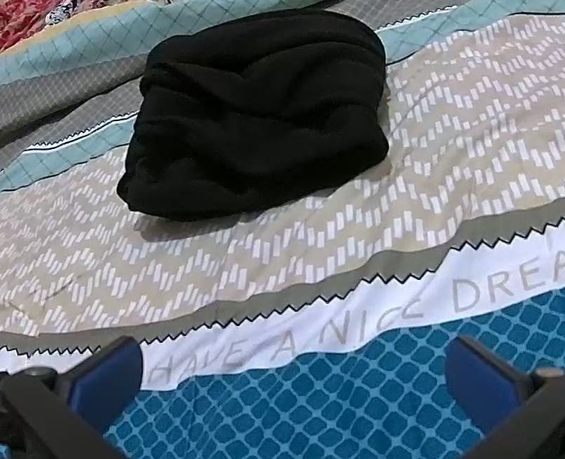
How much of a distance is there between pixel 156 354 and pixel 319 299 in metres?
0.113

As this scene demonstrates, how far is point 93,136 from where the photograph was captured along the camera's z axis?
65.8cm

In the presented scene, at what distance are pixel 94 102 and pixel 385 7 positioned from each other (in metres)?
0.428

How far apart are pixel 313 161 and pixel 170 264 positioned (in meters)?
0.133

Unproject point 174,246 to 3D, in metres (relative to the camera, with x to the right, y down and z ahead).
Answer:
(-0.086, 0.014, 0.409)

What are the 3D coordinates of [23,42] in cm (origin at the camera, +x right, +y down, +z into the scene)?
(-45.6, -32.5, 79.2)

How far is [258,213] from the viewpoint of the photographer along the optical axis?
39.9cm

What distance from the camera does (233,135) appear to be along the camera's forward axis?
15.50 inches

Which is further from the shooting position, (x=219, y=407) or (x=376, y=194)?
(x=376, y=194)

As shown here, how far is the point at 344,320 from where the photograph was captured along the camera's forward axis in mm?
281

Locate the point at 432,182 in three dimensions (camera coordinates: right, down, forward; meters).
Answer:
(0.099, -0.031, 0.336)

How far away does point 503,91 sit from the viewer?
0.375m

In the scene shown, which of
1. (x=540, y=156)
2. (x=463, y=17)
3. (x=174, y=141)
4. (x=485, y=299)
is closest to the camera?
(x=485, y=299)

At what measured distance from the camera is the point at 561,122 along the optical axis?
1.022ft

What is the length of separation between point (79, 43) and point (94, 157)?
9.44 inches

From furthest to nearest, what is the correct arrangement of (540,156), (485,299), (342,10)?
(342,10)
(540,156)
(485,299)

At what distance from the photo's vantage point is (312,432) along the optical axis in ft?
0.782

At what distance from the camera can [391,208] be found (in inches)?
12.92

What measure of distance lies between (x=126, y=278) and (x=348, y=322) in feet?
0.652

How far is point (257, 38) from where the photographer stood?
1.405 ft

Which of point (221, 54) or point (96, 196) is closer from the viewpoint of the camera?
point (221, 54)

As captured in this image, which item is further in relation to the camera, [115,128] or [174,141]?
[115,128]

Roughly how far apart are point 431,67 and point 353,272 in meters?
0.228
